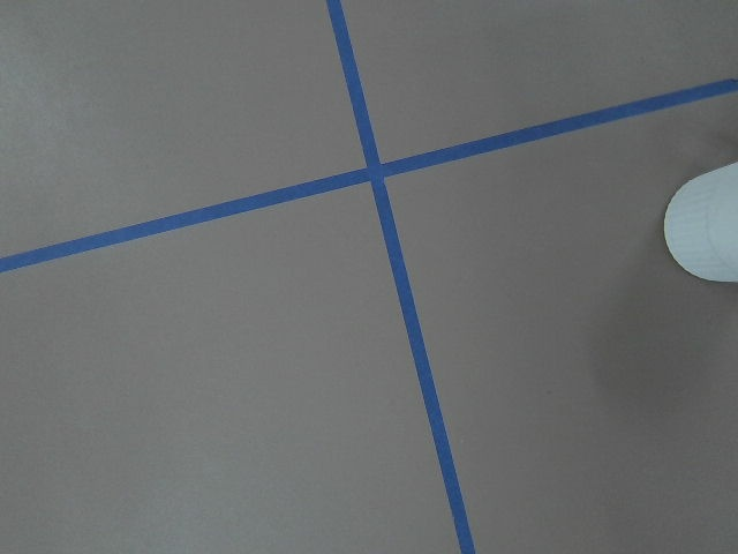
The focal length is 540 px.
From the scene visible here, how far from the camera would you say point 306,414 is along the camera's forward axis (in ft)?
1.266

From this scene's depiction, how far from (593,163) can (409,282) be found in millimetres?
157

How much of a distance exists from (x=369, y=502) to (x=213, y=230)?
8.88 inches

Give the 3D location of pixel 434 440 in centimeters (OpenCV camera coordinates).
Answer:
(4.6, 11.5, 38.6)

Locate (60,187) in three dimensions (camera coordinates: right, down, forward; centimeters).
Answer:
(-22.3, -6.7, 38.7)

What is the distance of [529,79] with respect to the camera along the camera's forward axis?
385mm

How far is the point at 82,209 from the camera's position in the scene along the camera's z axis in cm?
38.7

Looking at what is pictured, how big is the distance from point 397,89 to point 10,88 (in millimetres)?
280

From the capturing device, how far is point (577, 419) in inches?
15.18

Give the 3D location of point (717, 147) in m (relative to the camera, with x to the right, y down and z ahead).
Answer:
(0.251, -0.096, 0.384)

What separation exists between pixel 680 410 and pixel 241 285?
0.329m

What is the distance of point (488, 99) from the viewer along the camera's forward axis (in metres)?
0.385

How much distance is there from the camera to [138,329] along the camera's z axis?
1.268 ft

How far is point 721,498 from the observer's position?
0.385 meters

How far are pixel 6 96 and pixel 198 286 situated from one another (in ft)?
0.647

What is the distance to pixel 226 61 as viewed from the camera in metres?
0.386

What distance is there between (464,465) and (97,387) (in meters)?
0.270

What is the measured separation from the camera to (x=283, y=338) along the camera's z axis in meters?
0.386
